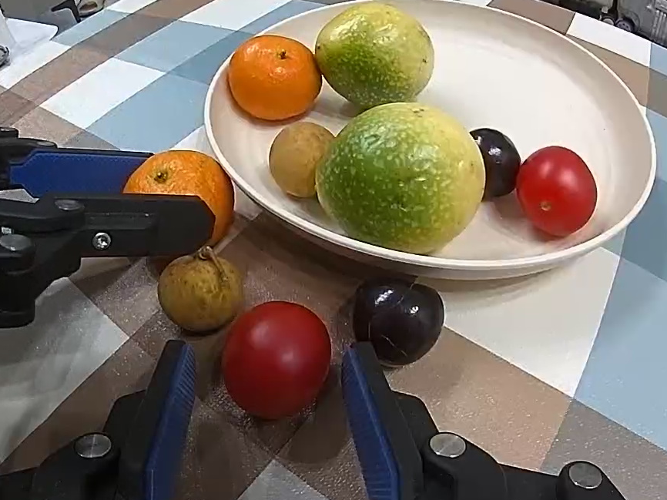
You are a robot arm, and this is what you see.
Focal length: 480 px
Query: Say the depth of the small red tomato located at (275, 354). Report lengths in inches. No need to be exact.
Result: 5 inches
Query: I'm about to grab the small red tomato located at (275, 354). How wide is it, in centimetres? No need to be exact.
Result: 3 centimetres
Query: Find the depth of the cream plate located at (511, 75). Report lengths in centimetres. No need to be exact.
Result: 21 centimetres
